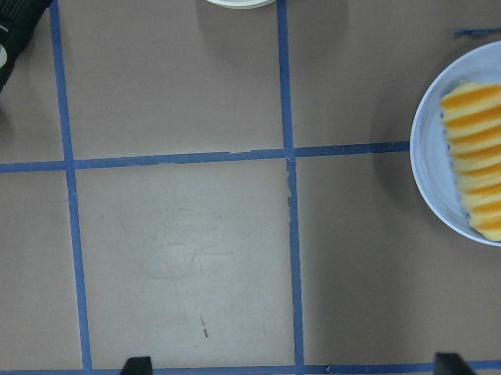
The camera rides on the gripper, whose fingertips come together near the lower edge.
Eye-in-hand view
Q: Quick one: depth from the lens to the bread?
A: 428 millimeters.
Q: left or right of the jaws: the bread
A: Right.
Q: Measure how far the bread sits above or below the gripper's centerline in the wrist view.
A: Up: 42 millimeters.
